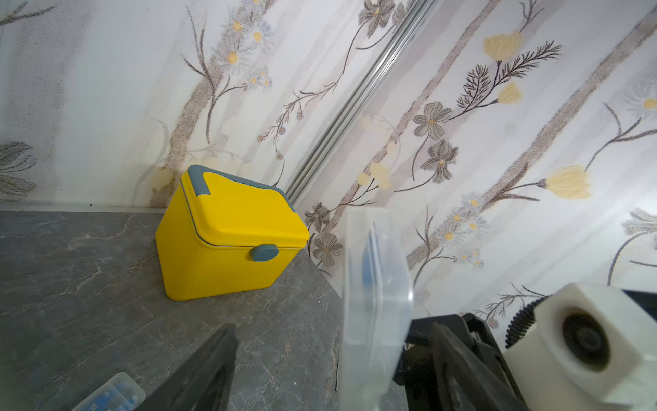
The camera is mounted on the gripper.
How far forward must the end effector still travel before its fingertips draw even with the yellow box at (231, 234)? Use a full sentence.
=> For the fingertips to be even with the yellow box, the arm must advance 20.3 cm.
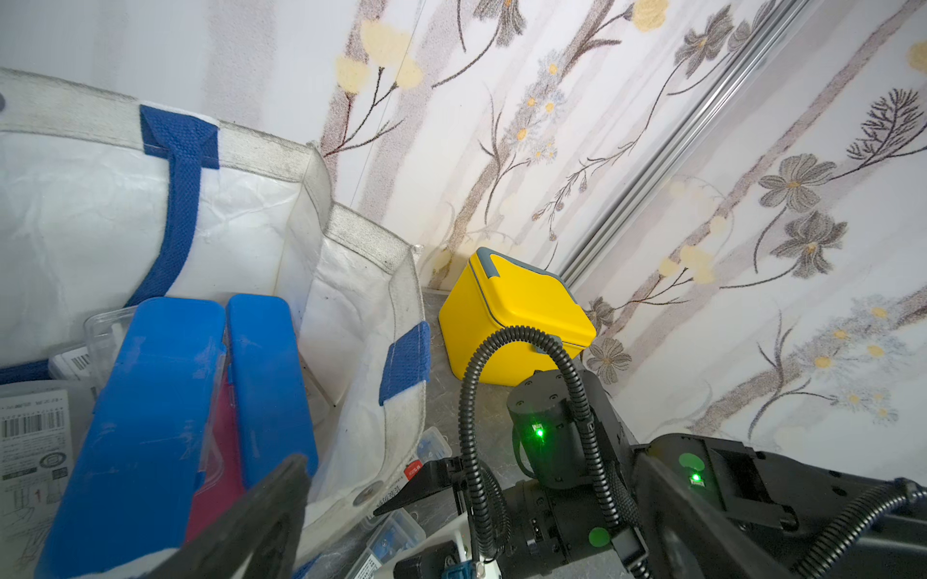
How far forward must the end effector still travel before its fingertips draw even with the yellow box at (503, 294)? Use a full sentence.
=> For the fingertips to be even with the yellow box, the arm must advance 32.9 cm.
